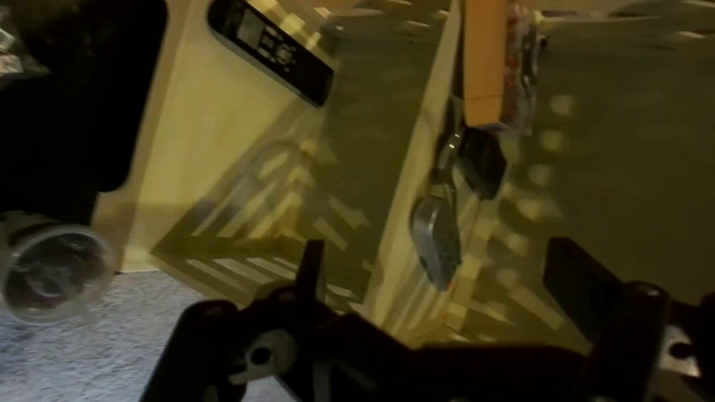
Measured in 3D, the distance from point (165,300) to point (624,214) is 111 cm.
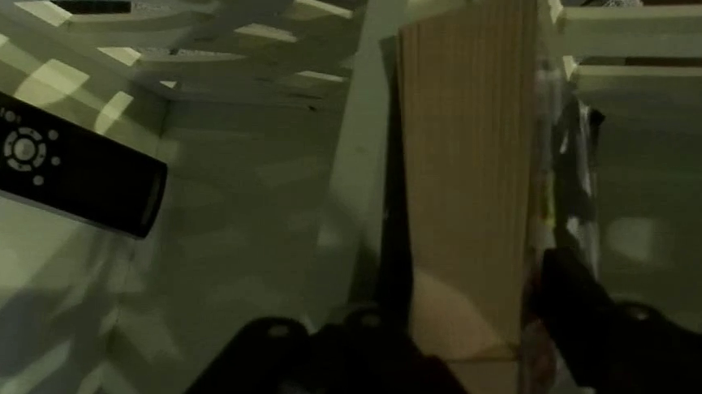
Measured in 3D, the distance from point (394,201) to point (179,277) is 34 cm.
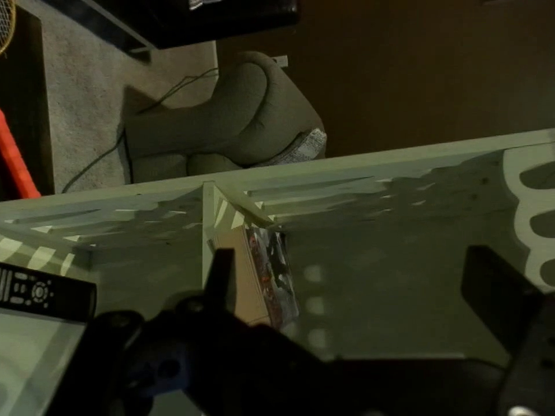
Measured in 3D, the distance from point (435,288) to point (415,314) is 4 cm.
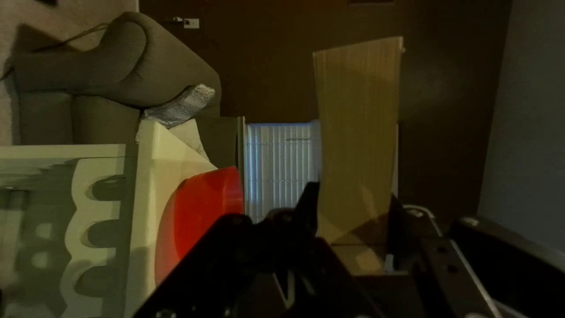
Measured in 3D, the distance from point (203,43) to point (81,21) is 81 cm.
